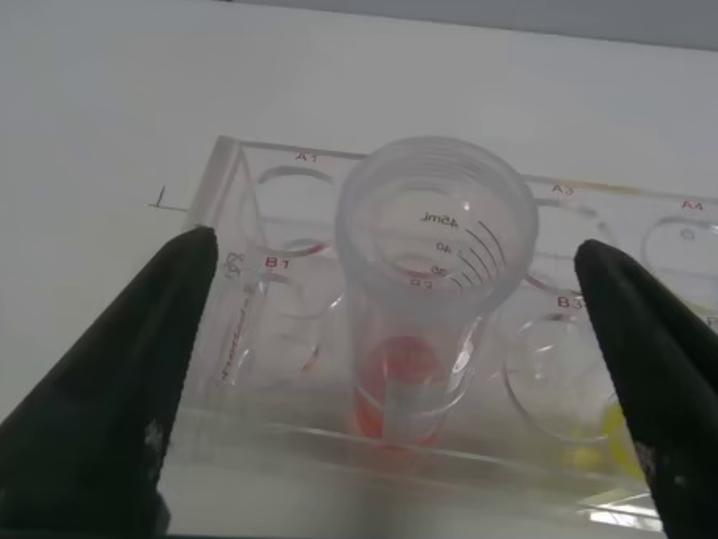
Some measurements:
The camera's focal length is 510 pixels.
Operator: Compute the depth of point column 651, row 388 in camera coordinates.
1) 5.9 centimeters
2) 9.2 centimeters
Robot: 2
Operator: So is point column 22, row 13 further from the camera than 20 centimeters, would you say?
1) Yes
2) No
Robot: 1
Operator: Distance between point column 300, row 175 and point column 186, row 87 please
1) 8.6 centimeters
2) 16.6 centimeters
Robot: 1
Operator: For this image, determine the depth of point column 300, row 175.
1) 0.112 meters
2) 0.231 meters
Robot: 2
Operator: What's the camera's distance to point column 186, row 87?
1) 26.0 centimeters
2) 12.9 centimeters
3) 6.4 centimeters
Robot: 1
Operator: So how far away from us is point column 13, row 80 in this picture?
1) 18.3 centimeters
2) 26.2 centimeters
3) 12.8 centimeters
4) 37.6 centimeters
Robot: 2
